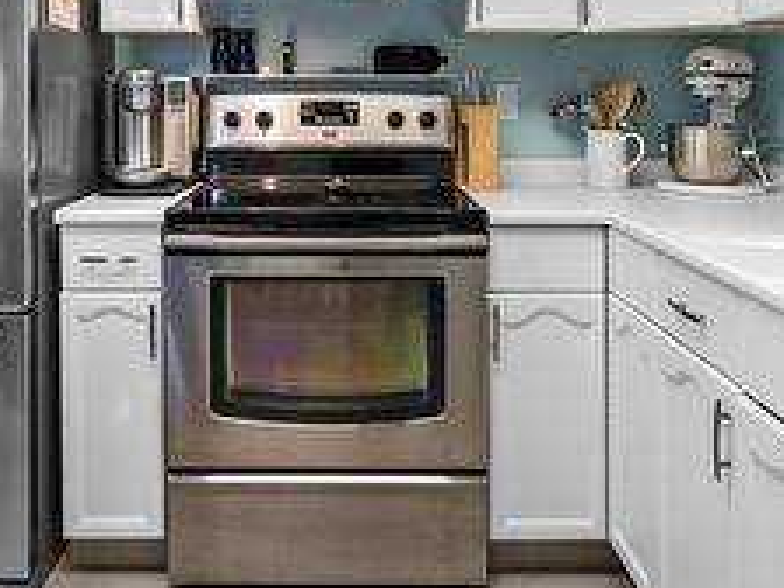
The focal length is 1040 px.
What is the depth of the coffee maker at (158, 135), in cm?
313.5
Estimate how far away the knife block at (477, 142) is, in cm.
325.2
